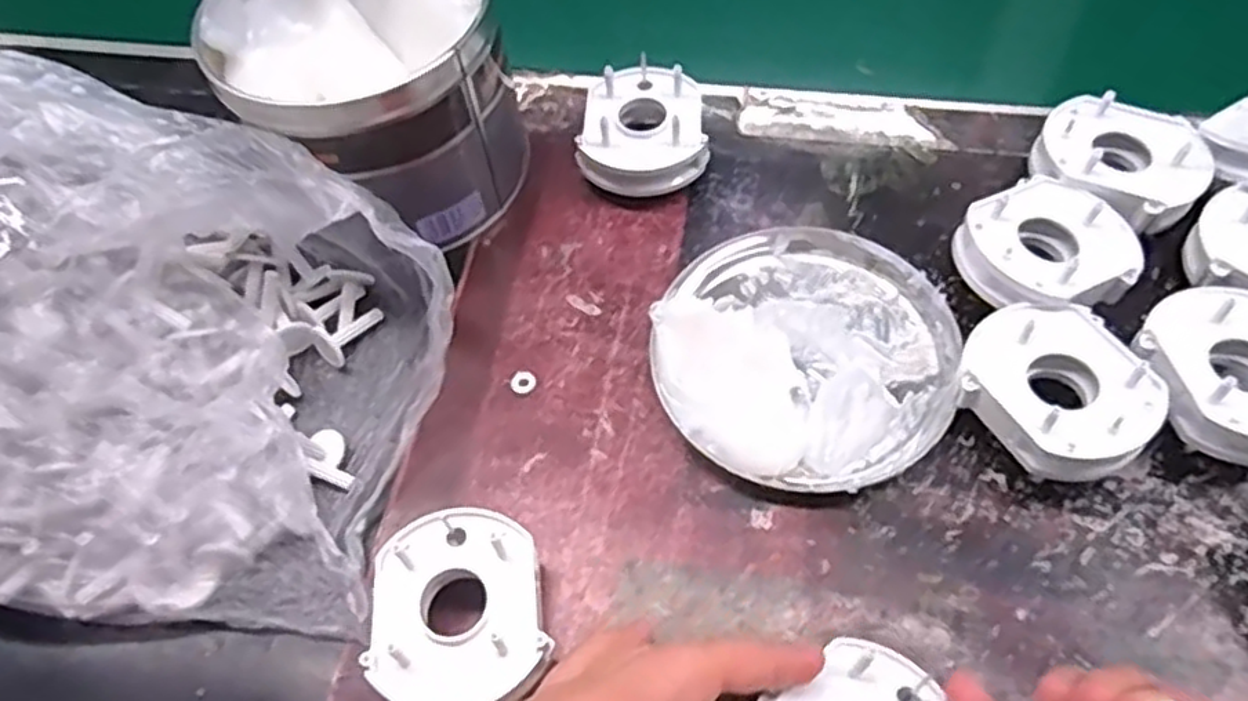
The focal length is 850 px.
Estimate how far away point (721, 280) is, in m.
0.35
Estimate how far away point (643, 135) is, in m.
0.41
